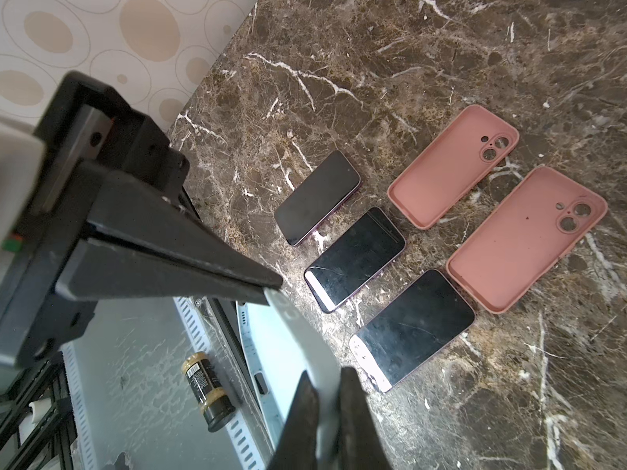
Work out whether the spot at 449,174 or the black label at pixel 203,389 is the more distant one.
black label at pixel 203,389
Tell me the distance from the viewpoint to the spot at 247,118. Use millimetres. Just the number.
510
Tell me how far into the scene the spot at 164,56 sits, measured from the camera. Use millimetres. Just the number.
590
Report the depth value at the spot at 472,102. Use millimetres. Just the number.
321
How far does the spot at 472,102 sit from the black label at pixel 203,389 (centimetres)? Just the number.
52.6
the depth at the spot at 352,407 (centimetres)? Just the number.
7.2
